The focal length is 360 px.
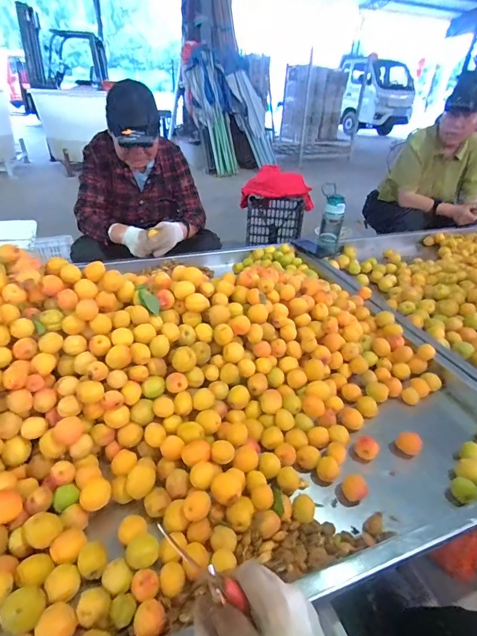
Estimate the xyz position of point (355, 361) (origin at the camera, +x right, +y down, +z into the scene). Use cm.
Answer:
(25.7, 9.6, 78.0)

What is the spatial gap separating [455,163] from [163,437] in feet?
5.815

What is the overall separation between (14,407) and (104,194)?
935 mm

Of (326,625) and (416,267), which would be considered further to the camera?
(416,267)

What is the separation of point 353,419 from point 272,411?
0.513ft

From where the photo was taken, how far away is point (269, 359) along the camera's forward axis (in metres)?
0.732

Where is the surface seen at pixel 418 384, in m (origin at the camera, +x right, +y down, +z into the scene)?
(0.380, 0.141, 0.749)

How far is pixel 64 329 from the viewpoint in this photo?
620 millimetres

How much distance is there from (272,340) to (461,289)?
63.8 cm

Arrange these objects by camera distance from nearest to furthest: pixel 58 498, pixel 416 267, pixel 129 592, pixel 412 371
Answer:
pixel 129 592 < pixel 58 498 < pixel 412 371 < pixel 416 267

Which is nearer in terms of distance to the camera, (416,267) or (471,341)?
(471,341)

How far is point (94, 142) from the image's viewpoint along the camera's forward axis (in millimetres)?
1183

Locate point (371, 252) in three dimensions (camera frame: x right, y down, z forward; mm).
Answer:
(547, -268, 1467)

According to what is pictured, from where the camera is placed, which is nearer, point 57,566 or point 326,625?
point 57,566

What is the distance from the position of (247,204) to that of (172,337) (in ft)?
4.718

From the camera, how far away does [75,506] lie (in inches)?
19.99

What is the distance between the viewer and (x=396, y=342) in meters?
0.820

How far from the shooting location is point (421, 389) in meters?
0.747

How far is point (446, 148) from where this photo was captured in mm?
1588

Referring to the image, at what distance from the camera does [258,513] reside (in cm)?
51.3

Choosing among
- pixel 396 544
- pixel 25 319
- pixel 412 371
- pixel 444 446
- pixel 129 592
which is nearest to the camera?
pixel 129 592

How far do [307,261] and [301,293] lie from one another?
392 millimetres

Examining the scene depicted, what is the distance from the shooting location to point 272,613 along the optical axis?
32.1 centimetres
